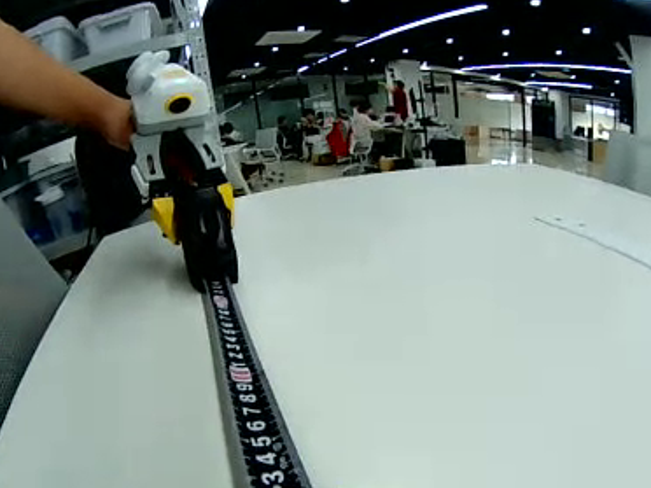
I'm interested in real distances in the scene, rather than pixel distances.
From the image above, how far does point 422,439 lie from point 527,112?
689.9cm

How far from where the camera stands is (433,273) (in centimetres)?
29.5

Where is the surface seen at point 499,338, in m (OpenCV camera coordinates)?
(0.107, 0.052, 0.202)

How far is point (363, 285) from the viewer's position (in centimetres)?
28.4

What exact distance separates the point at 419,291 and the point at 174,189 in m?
0.26

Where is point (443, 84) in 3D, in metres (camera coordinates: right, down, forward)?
(2.045, -2.861, 5.838)

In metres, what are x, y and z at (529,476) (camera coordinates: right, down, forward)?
(0.085, 0.086, 0.110)

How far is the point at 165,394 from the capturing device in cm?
17.8

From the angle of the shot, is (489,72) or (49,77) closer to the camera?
(49,77)

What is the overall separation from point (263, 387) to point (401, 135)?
5215 mm

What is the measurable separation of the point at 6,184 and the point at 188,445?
1550mm

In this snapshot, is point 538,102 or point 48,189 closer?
point 48,189

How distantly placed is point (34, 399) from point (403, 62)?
672.4cm

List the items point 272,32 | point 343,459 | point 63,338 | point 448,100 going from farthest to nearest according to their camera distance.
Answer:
point 448,100, point 272,32, point 63,338, point 343,459

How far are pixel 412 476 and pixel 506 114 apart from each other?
669.5 centimetres

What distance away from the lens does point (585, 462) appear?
108 millimetres

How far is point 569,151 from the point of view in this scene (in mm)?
5052

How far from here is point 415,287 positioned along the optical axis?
275 mm

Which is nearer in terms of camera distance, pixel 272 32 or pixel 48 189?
pixel 48 189

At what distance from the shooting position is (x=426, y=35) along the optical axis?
18.236 feet

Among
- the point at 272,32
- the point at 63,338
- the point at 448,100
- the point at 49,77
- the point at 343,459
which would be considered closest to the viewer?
the point at 343,459

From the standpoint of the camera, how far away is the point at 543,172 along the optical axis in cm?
85.5

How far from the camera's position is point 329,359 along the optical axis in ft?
0.65
